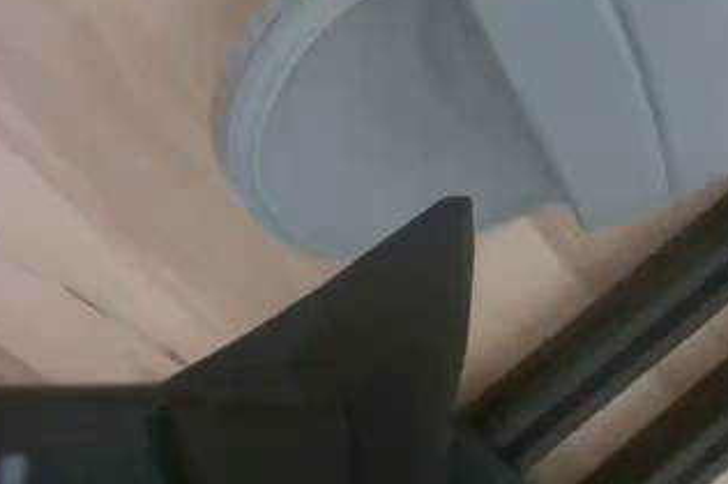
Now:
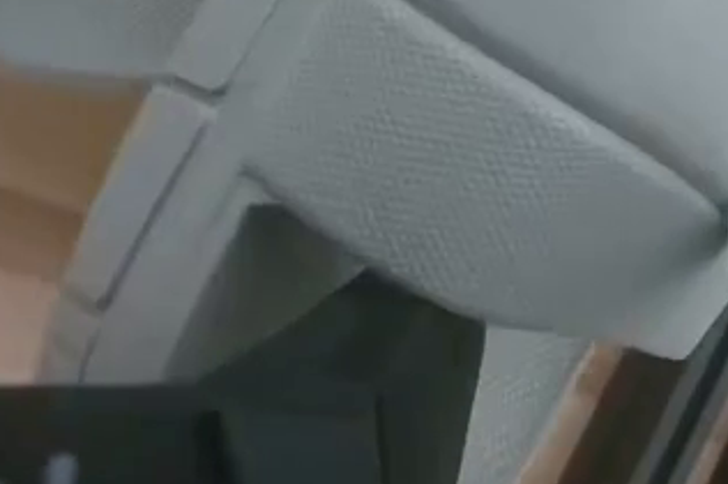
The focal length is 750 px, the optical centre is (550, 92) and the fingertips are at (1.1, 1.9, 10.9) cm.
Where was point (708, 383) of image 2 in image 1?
[686, 308]
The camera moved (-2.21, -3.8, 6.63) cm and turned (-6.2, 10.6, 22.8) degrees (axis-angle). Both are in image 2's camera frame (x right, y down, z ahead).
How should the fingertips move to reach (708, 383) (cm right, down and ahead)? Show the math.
Same point in image 1: (686, 308)
Lens distortion: small
Corrected for the turn = (686, 308) rotated by (6.2, -10.6, -22.8) degrees = (602, 181)
Shift in y = 181 - 383 = -202 px
Pixels from centre = 181 - 92 = 89 px
Depth = (focal length · move down - pixels from centre · move ahead) / shift = (750 · (-3.8) - 89 · 6.63) / (-202) = (-2850 - 590.07) / (-202) = -3440.07 / (-202) = 17.0 cm
Right of the camera = (x - centre x) · depth / focal length = (708 - 550) · 17.0 / 750 = 3.6 cm
Down from the camera = (y - centre y) · depth / focal length = (383 - 92) · 17.0 / 750 = 6.6 cm
From the fingertips = (right, down, depth) - fingertips = (3.6, 6.6, 17.0) - (1.1, 1.9, 10.9) = (2.5, 4.7, 6.1) cm
Between the fingers? no
